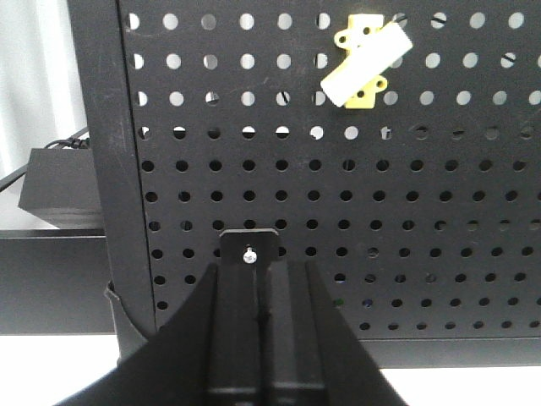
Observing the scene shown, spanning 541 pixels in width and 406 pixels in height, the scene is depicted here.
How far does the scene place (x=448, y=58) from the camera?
0.581 feet

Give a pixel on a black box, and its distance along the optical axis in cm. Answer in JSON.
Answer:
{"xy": [59, 185], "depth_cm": 25.3}

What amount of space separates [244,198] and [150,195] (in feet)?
0.150

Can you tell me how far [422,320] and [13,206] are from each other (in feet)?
0.897

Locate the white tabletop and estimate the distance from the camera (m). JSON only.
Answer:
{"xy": [473, 386], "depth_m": 0.235}

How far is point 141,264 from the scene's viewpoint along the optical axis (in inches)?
8.44

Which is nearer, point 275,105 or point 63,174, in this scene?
point 275,105

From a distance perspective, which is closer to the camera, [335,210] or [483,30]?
[483,30]

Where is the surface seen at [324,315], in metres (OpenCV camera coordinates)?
(0.013, 0.027, 0.086)

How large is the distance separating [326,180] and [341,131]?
0.025 metres

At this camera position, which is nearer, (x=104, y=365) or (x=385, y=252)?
(x=385, y=252)

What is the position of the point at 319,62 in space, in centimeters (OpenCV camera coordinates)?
(2.5, -5.2, 17.9)

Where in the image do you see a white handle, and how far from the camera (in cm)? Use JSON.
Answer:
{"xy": [366, 63], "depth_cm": 16.4}

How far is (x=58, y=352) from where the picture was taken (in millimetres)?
260

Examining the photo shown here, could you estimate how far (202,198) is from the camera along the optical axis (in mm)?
202

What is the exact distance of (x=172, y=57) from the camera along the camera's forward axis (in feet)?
0.582

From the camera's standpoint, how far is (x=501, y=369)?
242 millimetres

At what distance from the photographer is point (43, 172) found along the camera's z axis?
0.844 feet

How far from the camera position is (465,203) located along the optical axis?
202 mm

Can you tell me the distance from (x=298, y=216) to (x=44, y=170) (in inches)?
6.38

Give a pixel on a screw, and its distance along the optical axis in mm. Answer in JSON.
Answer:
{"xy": [249, 257], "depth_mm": 210}
